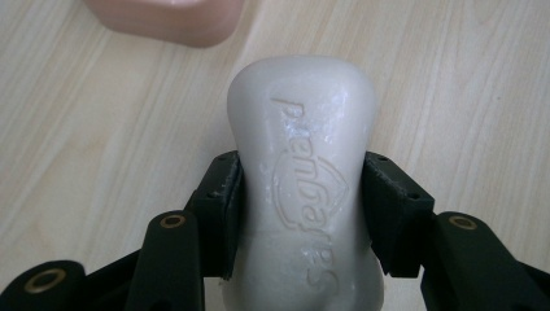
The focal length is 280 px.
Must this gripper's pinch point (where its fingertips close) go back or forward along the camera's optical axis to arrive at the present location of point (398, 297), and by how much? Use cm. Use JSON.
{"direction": "forward", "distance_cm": 1.8}

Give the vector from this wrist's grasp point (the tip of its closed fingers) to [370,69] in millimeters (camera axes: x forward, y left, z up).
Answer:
(39, -42, 54)

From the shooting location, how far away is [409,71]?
152mm

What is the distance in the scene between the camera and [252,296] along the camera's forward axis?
70 mm

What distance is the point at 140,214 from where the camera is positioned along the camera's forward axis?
144mm

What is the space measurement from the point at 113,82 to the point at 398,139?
6.22 inches

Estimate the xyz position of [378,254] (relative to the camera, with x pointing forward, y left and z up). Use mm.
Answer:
(75, -28, -27)

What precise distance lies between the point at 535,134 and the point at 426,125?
5.6 centimetres

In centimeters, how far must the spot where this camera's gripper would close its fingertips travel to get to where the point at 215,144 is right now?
5.5

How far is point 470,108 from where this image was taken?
14.7 centimetres

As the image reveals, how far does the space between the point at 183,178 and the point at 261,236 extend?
8.7 cm

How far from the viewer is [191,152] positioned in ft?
0.49

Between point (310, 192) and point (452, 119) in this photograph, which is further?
point (452, 119)

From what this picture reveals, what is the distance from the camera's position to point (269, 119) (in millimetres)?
74

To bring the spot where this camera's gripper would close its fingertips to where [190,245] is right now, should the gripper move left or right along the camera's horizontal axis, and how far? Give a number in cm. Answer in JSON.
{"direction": "left", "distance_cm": 2.7}

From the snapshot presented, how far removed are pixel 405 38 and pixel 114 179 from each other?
0.573ft

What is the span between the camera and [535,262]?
0.14 meters

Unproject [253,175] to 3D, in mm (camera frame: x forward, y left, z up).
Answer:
(75, 6, -5)

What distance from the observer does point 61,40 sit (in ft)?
0.53

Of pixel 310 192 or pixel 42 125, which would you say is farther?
pixel 42 125

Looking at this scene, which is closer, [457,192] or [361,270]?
[361,270]

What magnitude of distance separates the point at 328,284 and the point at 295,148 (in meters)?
0.04

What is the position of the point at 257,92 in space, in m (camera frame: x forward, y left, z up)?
(0.076, 0.005, 0.017)

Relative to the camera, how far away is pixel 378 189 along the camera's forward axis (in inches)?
3.00

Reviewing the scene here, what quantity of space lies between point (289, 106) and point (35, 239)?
0.508 ft
